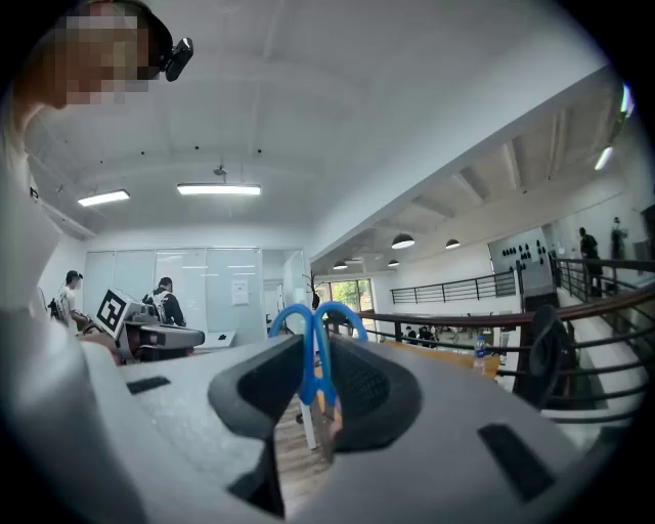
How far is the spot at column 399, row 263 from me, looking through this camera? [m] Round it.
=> 7.93 m.
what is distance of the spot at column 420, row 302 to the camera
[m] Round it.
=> 6.85 m.
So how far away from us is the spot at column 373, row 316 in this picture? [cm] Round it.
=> 188 cm.
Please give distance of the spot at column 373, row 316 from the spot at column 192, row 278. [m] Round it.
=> 3.16 m.
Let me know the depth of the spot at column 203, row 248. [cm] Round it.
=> 257 cm.
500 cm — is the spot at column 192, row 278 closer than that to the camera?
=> Yes.
